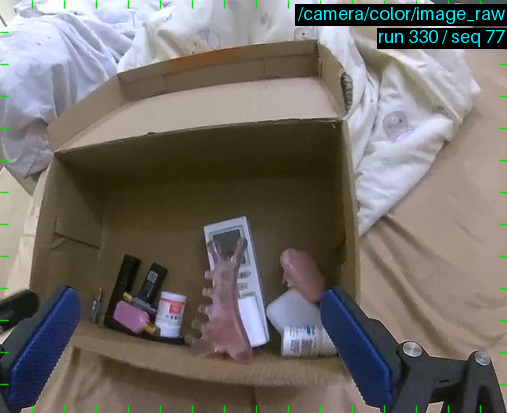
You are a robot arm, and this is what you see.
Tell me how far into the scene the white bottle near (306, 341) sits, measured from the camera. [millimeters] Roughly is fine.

~214 millimeters

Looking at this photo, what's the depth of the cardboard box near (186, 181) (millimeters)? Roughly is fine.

~322 millimeters

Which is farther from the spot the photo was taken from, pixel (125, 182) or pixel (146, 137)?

Pixel (125, 182)

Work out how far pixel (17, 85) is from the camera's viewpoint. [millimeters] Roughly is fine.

~371 millimeters

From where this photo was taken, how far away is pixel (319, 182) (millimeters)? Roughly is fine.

~296 millimeters

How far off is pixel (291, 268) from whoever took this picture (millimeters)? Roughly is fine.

~250 millimeters

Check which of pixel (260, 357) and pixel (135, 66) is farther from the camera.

Pixel (135, 66)

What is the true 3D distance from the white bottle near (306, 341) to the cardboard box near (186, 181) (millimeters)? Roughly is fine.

~213 millimeters

